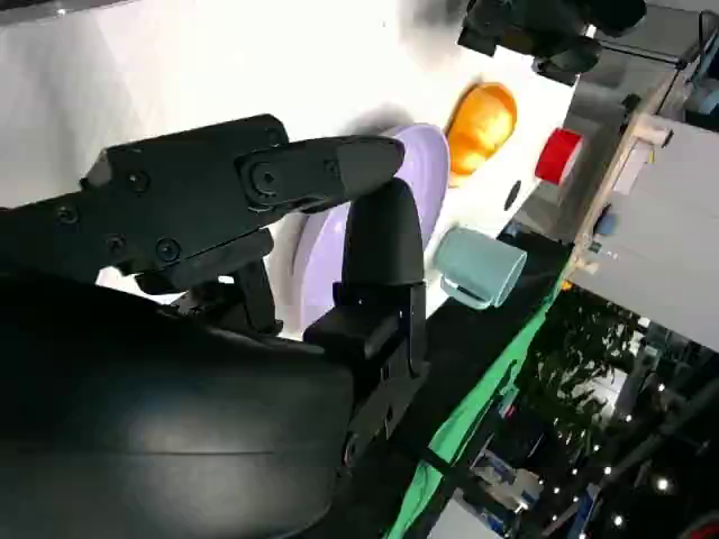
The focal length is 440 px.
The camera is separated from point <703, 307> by 2.4 m.
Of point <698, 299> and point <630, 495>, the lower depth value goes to point <698, 299>.
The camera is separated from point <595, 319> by 4.1 m.
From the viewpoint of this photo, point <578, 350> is 4.2 m away.
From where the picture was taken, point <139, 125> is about 0.2 m away.
